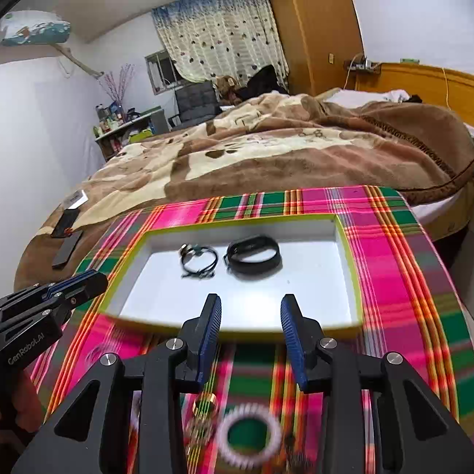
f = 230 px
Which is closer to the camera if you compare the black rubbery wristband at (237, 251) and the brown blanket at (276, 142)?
black rubbery wristband
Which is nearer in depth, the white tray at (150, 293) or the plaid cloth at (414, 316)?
plaid cloth
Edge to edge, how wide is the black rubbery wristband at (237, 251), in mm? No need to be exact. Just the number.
68
